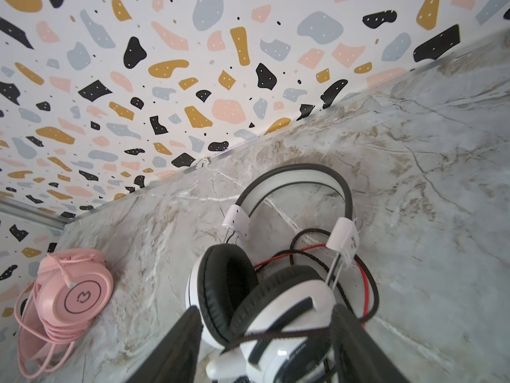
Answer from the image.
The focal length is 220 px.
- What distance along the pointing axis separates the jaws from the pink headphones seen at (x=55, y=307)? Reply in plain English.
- In the gripper's forward direction, the gap from the tips to the pink headphones seen at (x=55, y=307) measures 6.7 inches.
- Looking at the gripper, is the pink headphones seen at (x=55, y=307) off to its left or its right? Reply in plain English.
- Aligning the TCP with the pink headphones seen at (x=55, y=307) requires a shift to the left.
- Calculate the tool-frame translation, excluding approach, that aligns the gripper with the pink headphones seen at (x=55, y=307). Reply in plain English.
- To line the gripper up with the pink headphones seen at (x=55, y=307) in its own frame, it should move 13.0 inches left and 8.6 inches down.
